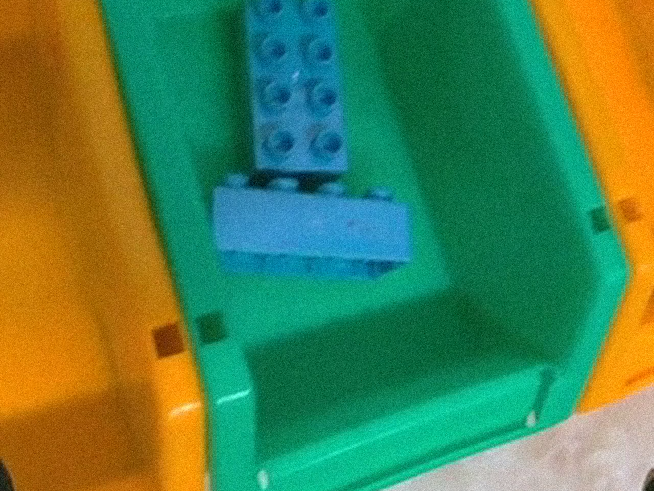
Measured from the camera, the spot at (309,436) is 222 mm away.
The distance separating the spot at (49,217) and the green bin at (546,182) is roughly 151 mm.
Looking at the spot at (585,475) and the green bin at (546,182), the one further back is the spot at (585,475).
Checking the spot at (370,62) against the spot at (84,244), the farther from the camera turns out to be the spot at (370,62).
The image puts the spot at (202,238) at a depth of 185 mm.
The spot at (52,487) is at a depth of 234 mm.
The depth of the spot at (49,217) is 250 mm.
